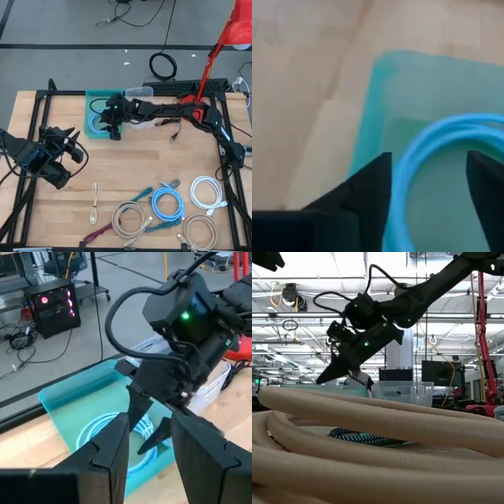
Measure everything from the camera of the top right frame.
The lateral shift required before the jaws line up with the coil located at [478, 139] is 2 inches right.
In the pointing direction, the distance still to close between the jaws and the coil located at [478, 139] is 3 inches.
